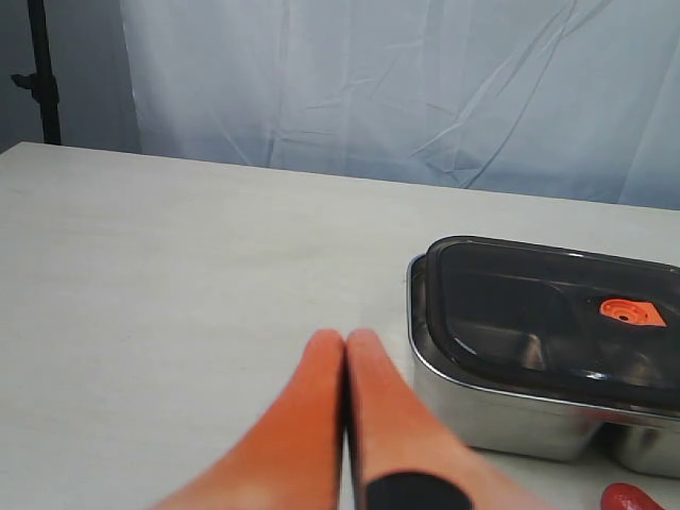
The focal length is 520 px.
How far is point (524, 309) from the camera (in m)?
0.351
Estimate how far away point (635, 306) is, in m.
0.366
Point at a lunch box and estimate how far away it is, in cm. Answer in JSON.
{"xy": [498, 408], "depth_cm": 30.2}
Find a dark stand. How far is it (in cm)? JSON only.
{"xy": [39, 73], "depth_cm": 69.9}
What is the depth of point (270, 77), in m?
0.697
